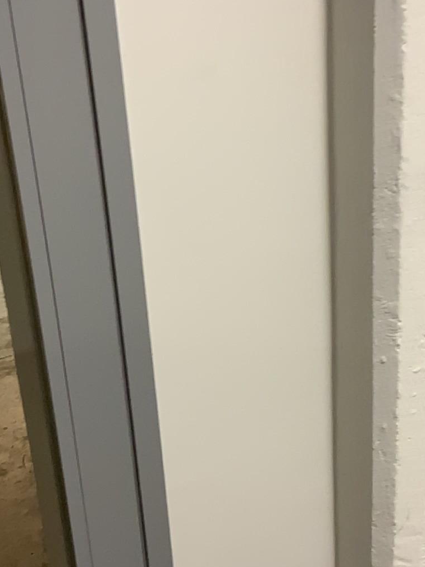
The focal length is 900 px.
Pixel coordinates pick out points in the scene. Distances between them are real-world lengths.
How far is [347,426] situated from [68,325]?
0.45 meters

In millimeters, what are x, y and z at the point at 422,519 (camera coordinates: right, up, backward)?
(305, -343, -1297)

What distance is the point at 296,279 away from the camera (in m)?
1.19

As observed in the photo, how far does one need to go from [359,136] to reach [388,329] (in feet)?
0.82

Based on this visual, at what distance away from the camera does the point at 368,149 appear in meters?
1.09

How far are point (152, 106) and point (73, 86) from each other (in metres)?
0.10

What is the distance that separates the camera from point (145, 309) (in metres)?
1.10

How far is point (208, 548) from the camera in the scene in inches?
50.8

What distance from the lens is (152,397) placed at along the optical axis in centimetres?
115

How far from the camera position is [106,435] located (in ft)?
3.74

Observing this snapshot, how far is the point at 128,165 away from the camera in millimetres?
1030

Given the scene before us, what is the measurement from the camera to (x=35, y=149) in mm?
966

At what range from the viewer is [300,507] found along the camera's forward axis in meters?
1.34

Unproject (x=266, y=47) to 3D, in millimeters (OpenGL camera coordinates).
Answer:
(65, 279, -1057)

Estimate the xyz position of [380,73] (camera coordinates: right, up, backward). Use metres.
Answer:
(0.19, 0.24, -1.01)
